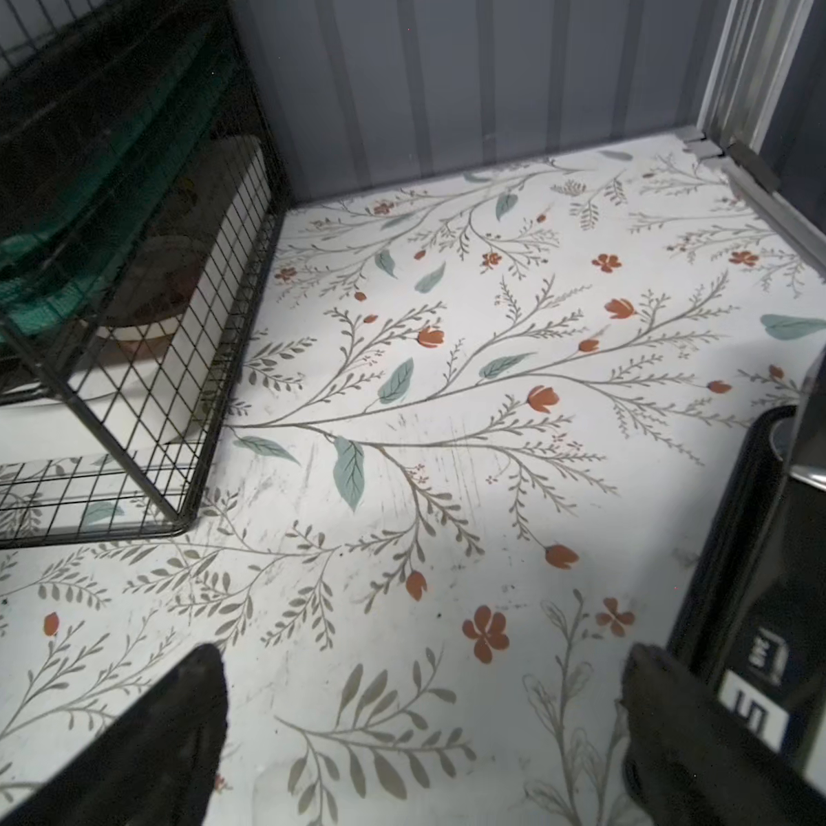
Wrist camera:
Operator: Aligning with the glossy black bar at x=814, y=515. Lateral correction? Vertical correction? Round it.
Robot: Right: 11 cm, up: 0 cm.
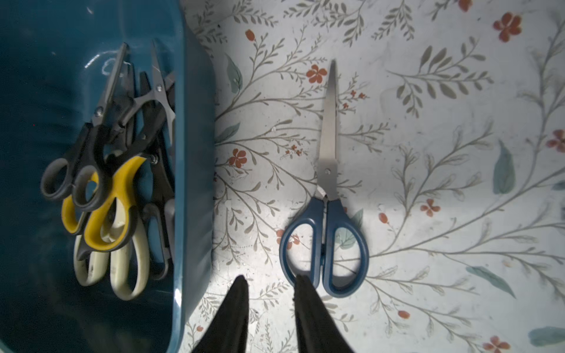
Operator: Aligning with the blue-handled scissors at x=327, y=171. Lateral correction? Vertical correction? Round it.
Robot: Right: 4 cm, up: 2 cm.
